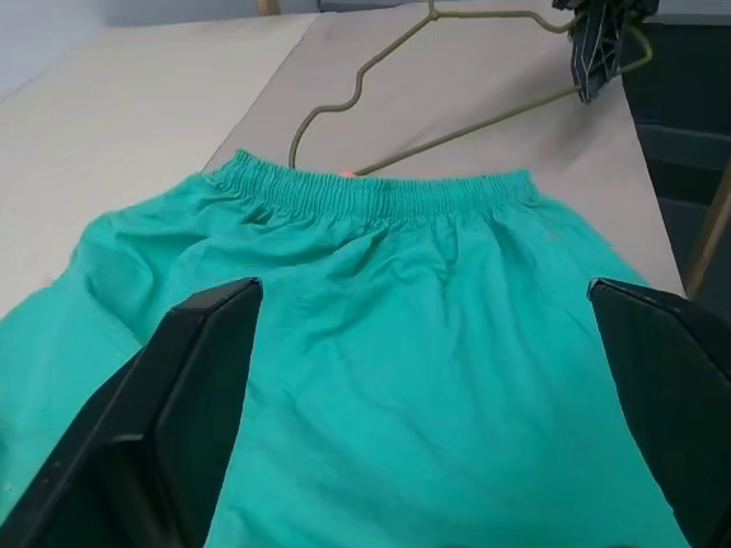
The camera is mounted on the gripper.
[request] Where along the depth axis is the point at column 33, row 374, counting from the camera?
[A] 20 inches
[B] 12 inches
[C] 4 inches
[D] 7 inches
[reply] B
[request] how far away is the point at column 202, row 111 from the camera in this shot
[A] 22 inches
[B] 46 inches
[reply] A
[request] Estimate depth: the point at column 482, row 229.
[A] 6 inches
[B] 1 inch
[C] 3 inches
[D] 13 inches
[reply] D
